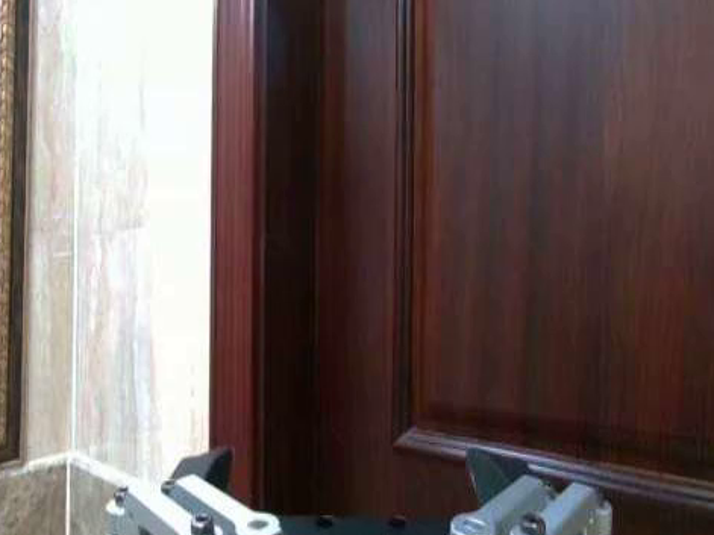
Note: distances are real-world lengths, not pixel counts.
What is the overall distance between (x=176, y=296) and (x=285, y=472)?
0.768 feet

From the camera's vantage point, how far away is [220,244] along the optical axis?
562 mm

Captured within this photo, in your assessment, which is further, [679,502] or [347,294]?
[347,294]

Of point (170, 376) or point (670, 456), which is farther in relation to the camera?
point (170, 376)

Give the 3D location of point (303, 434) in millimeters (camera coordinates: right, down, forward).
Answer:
(-66, 156, 598)

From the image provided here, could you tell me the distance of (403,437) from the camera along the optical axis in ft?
1.80

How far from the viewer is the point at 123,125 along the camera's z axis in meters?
0.74

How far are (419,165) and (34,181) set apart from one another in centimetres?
61.2

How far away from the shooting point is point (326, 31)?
0.63 metres

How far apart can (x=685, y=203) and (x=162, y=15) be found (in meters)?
0.66

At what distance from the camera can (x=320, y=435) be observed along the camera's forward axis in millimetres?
608

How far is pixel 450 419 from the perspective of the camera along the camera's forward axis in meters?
0.52

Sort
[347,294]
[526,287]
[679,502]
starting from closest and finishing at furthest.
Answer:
[679,502], [526,287], [347,294]

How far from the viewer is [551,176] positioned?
18.88 inches

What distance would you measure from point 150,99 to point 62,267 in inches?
10.94

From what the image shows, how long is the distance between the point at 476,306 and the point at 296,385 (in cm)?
22.5

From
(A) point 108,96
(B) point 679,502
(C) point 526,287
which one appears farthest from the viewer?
(A) point 108,96

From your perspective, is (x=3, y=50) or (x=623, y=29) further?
(x=3, y=50)

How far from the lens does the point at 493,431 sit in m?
0.50

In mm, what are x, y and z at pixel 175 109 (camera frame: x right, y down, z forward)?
(-254, -164, 674)

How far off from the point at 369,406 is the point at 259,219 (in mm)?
207

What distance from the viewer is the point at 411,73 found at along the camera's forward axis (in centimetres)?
56.7

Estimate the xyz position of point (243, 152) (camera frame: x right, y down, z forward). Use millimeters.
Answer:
(-130, -97, 553)
